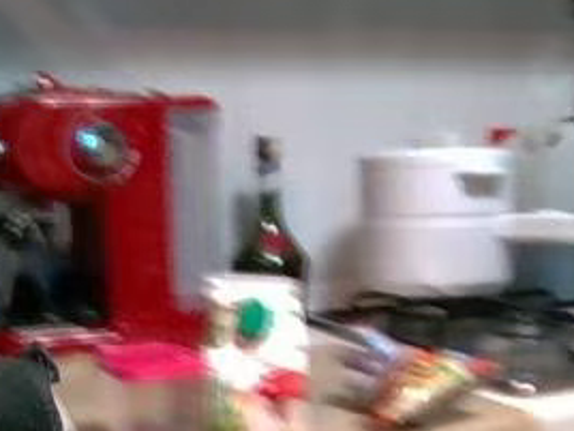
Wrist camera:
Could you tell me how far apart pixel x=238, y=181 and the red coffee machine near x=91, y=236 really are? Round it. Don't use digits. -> eleven inches
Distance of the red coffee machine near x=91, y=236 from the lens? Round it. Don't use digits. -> thirty-five inches
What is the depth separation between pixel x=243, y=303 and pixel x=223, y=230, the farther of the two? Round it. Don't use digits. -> twenty inches
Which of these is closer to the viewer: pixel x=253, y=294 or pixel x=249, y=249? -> pixel x=253, y=294
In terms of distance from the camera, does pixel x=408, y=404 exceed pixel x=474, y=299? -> no
